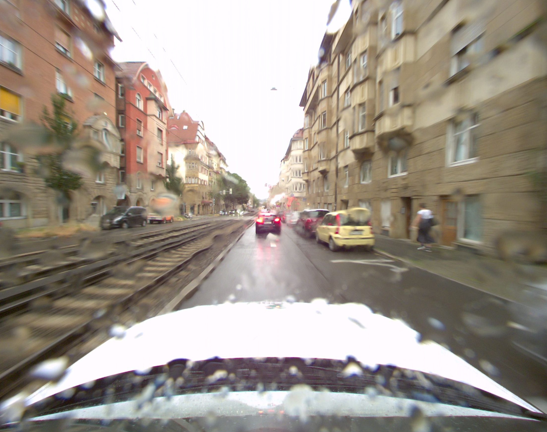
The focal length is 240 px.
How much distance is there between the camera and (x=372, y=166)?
1551 centimetres

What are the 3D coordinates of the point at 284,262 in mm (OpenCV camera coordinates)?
(308, 1381, 7302)

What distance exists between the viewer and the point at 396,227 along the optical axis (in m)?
12.7

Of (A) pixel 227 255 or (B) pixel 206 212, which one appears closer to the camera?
(A) pixel 227 255

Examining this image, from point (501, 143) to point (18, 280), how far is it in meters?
12.8

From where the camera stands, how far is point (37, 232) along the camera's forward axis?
12.3m

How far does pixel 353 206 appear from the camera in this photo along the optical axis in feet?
61.8

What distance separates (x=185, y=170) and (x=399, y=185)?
166ft

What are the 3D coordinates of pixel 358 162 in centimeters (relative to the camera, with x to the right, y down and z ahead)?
(620, -394, 1799)

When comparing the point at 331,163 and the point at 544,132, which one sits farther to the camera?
the point at 331,163

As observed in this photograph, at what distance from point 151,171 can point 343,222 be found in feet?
97.0

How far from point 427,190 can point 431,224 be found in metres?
2.39

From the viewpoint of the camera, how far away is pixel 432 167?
10161 millimetres

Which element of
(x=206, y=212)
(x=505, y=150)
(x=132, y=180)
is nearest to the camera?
(x=505, y=150)

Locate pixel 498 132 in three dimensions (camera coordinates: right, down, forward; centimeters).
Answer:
(658, -242, 733)

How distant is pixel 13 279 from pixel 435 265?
10642 mm

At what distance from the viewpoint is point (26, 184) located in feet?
50.5

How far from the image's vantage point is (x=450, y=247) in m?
9.39

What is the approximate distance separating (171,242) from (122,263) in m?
4.16

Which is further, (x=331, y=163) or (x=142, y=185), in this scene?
(x=142, y=185)

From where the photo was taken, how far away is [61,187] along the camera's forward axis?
46.3 feet

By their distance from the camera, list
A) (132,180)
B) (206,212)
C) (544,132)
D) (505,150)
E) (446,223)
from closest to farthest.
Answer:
(544,132), (505,150), (446,223), (132,180), (206,212)

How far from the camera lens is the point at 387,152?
1364 centimetres
